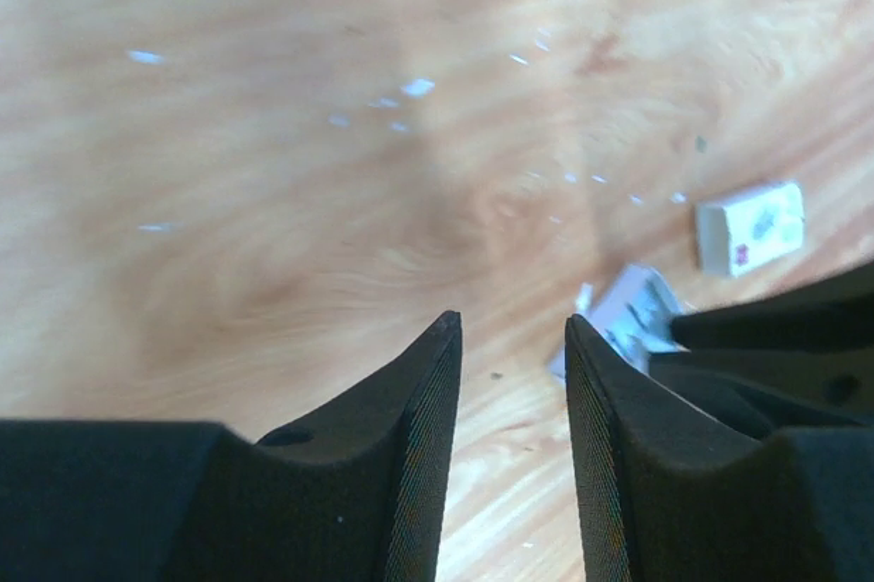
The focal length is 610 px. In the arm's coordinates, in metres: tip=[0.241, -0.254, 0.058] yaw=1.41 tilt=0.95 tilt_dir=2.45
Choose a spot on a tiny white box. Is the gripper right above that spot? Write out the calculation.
Tiny white box: at (750, 222)
Spot straight below the gripper: (417, 293)
Gap right in the picture ≈ 0.147 m
Gap up in the picture ≈ 0.021 m
Picture right, in the arm's axes = (cos(yaw), sin(yaw)) = (cos(1.41), sin(1.41)) = (0.160, 0.987)
Picture up, in the arm's axes = (-sin(yaw), cos(yaw)) = (-0.987, 0.160)
Move = gap right · picture right + gap up · picture up = 0.147 · (0.160, 0.987) + 0.021 · (-0.987, 0.160) = (0.003, 0.148) m
New position = tip + move = (0.241, -0.254) + (0.003, 0.148) = (0.244, -0.106) m
Length of the move = √(0.003² + 0.148²) = 0.148 m
Lined up (within 0.02 m)? 0.148 ≥ 0.02, so no
